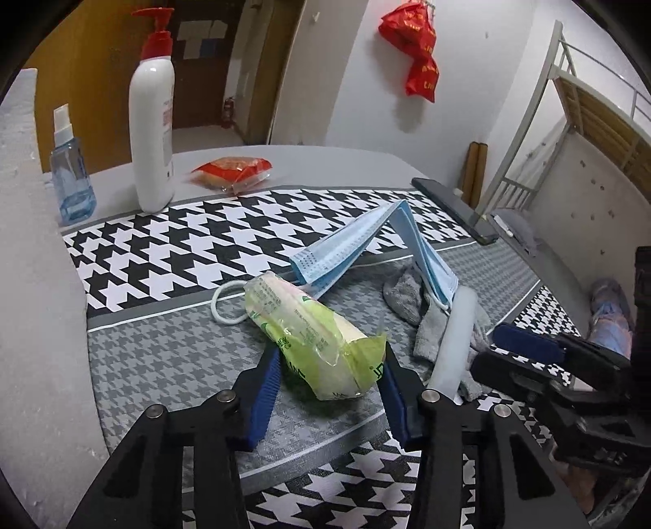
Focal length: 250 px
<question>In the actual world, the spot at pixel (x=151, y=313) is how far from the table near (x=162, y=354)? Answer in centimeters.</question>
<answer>Approximately 3.2 cm</answer>
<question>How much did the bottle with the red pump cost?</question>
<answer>I can't tell from the photo.</answer>
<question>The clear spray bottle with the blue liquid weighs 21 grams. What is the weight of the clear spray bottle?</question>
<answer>The clear spray bottle weighs 21 grams.</answer>
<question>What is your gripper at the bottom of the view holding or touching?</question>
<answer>It doesn't appear to be holding anything; its jaws are open near the green and white pack.</answer>
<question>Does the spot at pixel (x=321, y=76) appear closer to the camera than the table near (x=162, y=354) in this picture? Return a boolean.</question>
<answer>False</answer>
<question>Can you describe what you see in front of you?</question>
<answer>A table covered with a black, white and grey houndstooth cloth holds a green and white plastic pack, a blue face mask, a grey cloth, a small red packet and two bottles. Black gripper jaws reach in from the bottom, and another black gripper is at the right. Behind the table are white walls, a red hanging decoration and a raised bunk bed.</answer>
